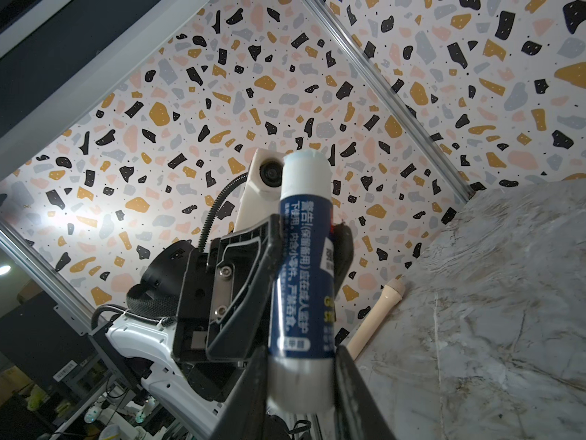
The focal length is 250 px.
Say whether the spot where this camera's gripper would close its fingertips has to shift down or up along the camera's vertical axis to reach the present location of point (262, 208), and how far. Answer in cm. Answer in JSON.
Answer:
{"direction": "up", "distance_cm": 5.8}

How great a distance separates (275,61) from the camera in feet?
2.496

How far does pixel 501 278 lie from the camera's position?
0.448m

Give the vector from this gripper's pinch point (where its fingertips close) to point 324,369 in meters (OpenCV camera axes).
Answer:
(0.009, -0.002, -0.010)

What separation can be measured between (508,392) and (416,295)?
281 millimetres

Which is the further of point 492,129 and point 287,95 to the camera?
point 287,95

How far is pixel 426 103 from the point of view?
2.238 ft

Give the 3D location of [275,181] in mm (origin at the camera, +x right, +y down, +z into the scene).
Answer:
(-14, -28, 193)

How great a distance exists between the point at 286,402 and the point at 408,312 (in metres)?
0.577

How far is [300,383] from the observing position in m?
0.082

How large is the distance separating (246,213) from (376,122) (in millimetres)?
712

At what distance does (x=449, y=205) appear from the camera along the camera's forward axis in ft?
2.588

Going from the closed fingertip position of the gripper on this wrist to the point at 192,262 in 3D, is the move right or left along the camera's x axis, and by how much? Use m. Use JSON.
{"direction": "left", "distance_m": 0.070}

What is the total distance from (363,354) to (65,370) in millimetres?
857

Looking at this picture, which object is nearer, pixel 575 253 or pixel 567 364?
pixel 567 364

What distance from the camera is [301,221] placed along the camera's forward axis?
0.097m

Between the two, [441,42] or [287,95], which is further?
[287,95]

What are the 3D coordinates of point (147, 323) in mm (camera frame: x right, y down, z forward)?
(-194, 130, 338)

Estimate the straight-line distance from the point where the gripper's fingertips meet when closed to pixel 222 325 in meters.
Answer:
0.048

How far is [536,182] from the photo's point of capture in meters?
0.581

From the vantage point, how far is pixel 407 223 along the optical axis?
781 millimetres

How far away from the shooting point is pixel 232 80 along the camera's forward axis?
75.7 cm

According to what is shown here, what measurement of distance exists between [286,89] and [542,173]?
0.696 meters

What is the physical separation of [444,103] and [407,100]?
118 millimetres

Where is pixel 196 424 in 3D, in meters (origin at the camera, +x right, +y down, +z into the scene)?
(-0.151, 0.300, 0.395)

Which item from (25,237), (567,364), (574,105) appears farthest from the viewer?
(25,237)

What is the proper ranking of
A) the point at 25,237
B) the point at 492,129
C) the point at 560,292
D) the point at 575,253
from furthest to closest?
1. the point at 25,237
2. the point at 492,129
3. the point at 575,253
4. the point at 560,292
